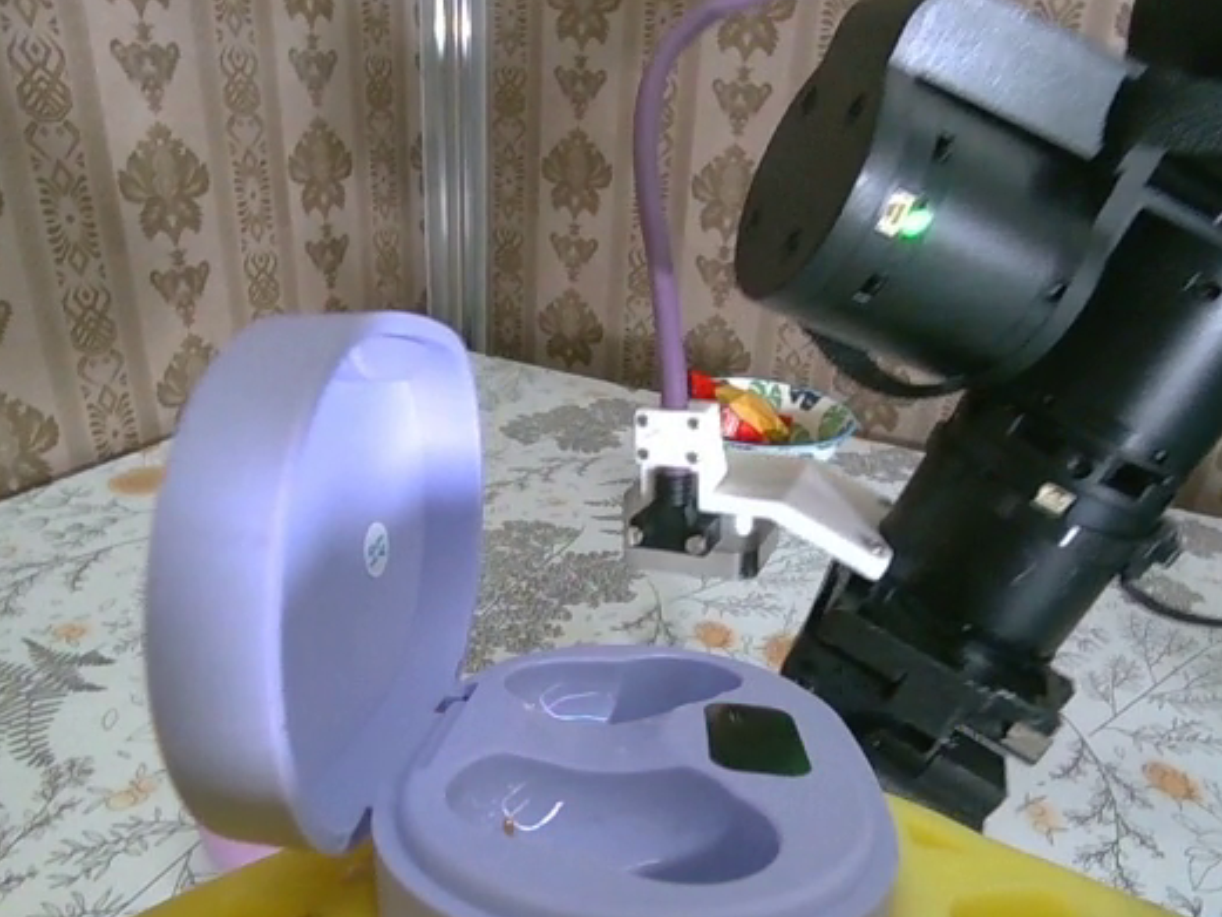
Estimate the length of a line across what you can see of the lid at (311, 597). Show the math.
Real size ≈ 3.6 cm
Edge pixels: (297, 846), (327, 314)
Size in pixels = √((327 − 297)² + (846 − 314)²) = 533 px
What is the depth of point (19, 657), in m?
0.40
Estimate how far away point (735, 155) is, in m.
0.72
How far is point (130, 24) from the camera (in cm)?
54.0
